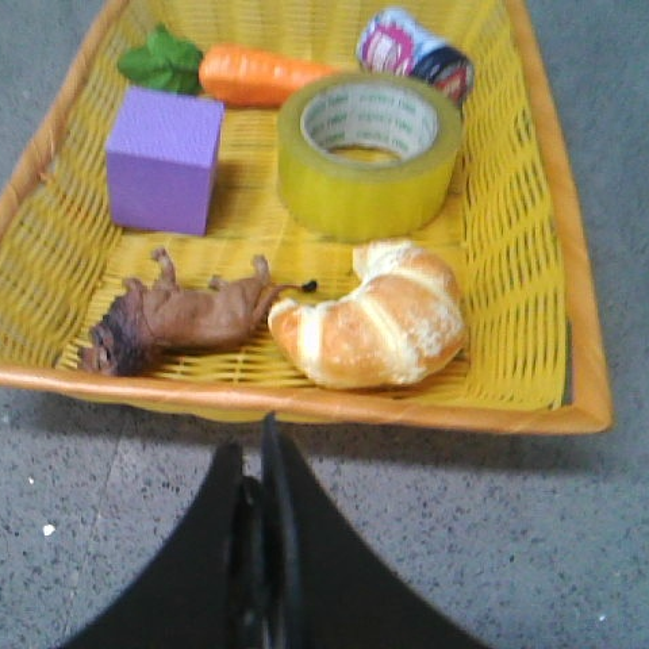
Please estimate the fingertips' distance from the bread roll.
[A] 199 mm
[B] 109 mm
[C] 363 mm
A
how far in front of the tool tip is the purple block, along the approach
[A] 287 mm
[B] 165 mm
A
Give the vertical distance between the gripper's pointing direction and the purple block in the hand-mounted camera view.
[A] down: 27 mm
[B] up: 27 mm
B
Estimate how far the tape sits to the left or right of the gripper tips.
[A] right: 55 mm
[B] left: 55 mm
A
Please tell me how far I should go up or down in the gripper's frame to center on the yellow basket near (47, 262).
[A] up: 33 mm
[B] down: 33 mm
B
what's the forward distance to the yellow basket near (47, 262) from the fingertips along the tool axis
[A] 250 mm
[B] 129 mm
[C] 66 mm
A
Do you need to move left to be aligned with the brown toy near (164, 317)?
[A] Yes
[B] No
A
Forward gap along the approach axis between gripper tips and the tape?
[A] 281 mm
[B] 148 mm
A
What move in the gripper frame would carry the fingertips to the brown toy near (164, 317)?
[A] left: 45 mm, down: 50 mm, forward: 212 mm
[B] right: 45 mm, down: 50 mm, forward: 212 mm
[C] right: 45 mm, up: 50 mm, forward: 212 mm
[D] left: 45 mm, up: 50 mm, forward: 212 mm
A
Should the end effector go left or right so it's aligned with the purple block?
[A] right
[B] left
B
